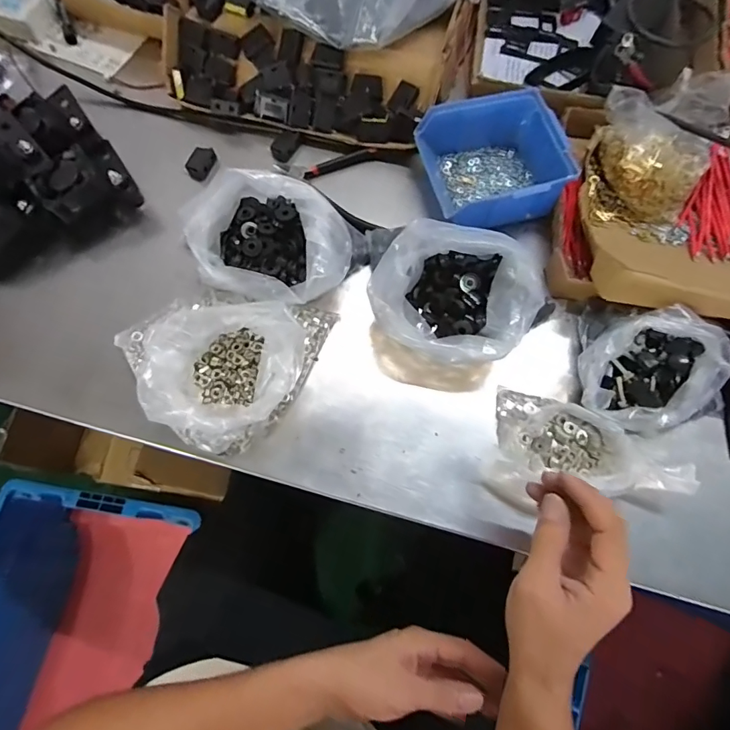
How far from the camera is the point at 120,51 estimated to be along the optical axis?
23.01 inches

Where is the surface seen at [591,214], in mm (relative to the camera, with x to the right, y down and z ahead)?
(241, -160, 471)

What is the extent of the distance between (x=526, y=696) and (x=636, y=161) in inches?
18.61

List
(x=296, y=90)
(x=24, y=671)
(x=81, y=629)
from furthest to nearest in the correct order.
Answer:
(x=81, y=629)
(x=24, y=671)
(x=296, y=90)

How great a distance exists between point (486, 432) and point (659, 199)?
0.301 metres

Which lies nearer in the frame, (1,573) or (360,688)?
(360,688)

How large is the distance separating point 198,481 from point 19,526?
1.377ft

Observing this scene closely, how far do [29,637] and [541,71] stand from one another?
138.6 centimetres

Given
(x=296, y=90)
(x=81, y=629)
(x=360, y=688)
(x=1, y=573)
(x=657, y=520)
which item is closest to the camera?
(x=360, y=688)

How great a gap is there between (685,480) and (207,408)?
1.314 feet

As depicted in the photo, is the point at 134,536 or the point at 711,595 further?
the point at 134,536

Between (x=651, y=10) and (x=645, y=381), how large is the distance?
483 mm

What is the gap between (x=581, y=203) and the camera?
1.516 ft

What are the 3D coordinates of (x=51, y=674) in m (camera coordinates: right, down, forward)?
(-0.740, 0.733, 1.047)

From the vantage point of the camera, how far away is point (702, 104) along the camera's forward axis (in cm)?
45.9

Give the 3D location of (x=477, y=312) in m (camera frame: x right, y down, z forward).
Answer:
(0.107, -0.050, 0.420)

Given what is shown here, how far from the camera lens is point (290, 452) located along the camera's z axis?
0.407m

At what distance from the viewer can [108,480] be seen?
868mm

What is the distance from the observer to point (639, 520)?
0.417 m

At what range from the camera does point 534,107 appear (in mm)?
470

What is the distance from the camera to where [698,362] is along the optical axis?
14.55 inches

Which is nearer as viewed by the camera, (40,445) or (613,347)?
(613,347)

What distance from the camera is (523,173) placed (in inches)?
19.74
